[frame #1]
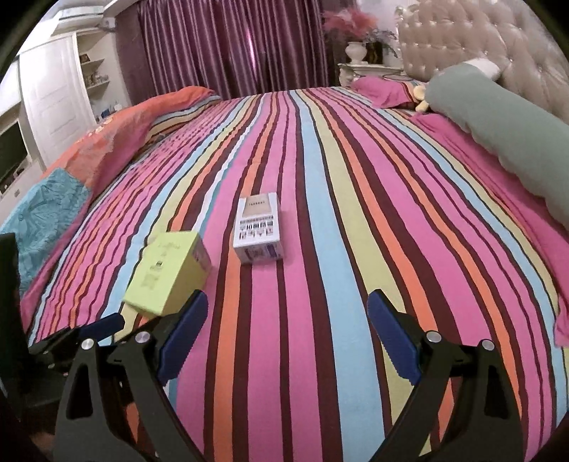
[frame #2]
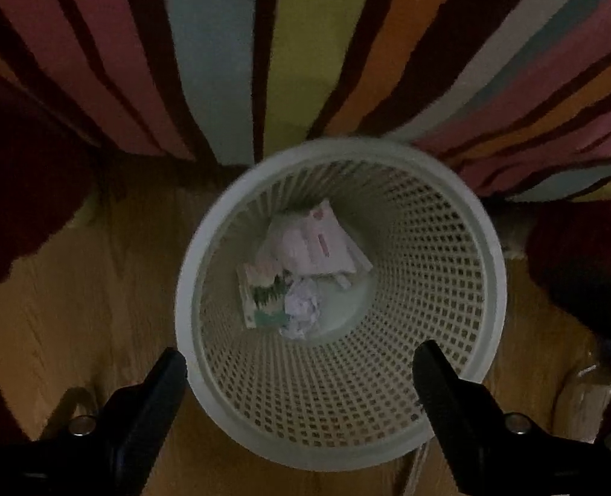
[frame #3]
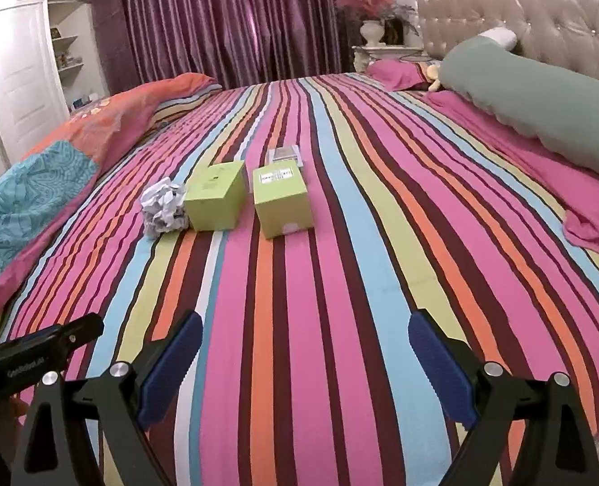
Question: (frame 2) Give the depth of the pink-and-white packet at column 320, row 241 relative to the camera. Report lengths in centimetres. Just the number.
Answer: 40.1

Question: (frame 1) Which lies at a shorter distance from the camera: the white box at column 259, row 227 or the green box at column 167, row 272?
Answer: green box

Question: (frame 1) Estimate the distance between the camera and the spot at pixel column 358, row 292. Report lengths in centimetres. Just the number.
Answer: 18.6

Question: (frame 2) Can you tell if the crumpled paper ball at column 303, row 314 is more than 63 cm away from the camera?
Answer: no

